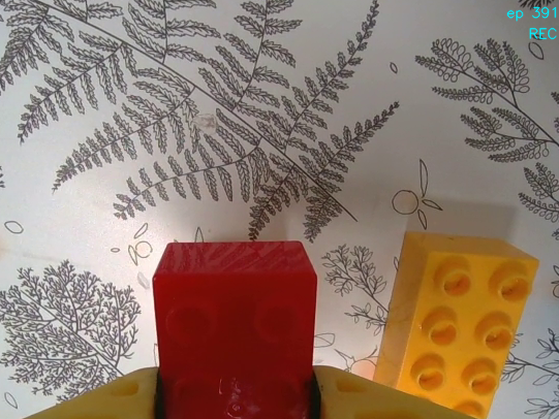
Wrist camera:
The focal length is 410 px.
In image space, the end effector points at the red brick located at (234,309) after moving up.
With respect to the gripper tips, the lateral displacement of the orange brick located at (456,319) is 2.6in to the right.
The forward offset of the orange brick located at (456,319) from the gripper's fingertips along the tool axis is 1.1in.
